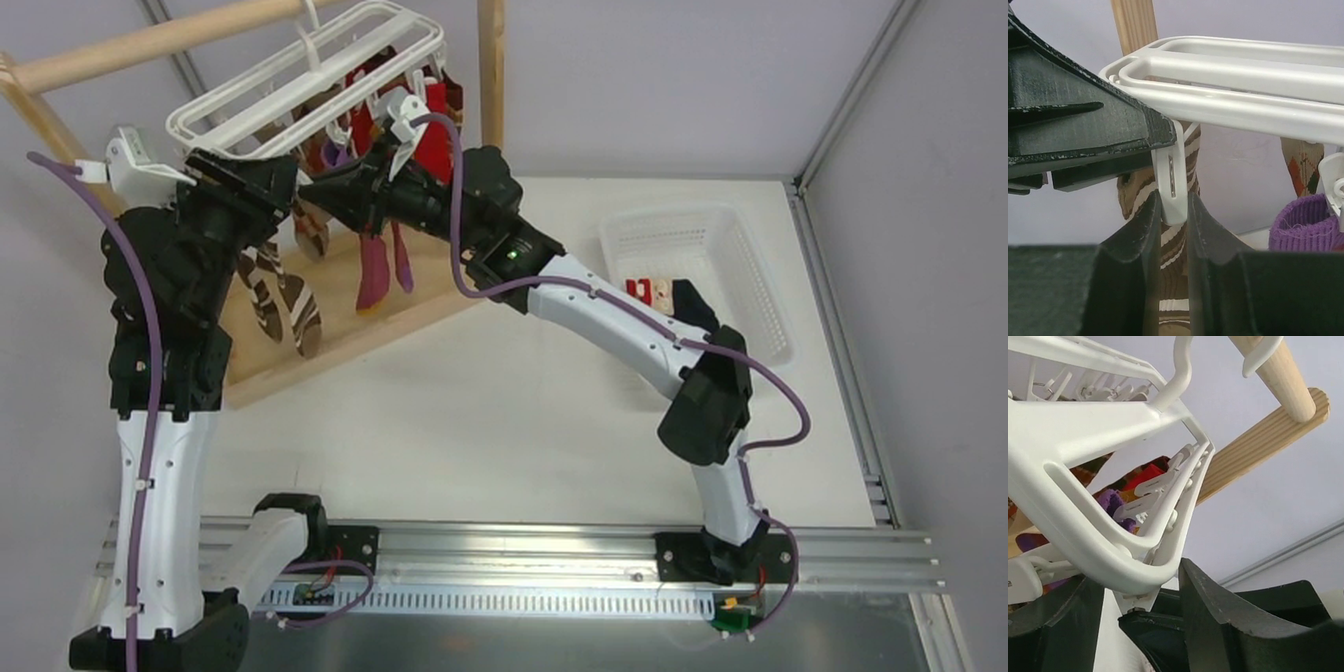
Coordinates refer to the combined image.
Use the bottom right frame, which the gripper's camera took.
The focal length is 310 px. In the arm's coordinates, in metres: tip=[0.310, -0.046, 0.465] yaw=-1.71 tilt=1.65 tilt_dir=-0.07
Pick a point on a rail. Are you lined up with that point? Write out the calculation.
Rail: at (1279, 375)
Spot straight below the gripper: (1141, 564)
Gap right in the picture ≈ 0.058 m
Gap up in the picture ≈ 0.167 m
Picture right, in the arm's axes = (cos(yaw), sin(yaw)) = (cos(-1.71), sin(-1.71)) = (-0.139, -0.990)
Picture up, in the arm's axes = (-sin(yaw), cos(yaw)) = (0.990, -0.139)
Move = gap right × picture right + gap up × picture up = 0.058 × (-0.139, -0.990) + 0.167 × (0.990, -0.139) = (0.157, -0.081) m
Target = tip + move = (0.310, -0.046) + (0.157, -0.081) = (0.467, -0.127) m
Distance to move = √(0.157² + (-0.081)²) = 0.177 m
Lined up (within 0.02 m)? 0.177 ≥ 0.02, so no
